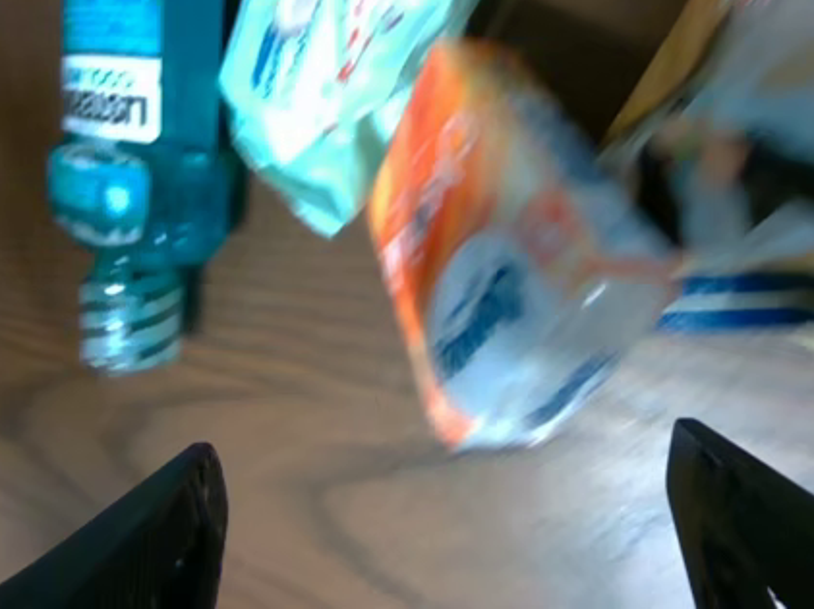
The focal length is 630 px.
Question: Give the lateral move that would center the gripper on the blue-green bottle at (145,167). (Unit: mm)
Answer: 85 millimetres to the left

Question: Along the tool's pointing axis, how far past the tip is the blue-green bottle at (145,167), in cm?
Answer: 10.9 centimetres

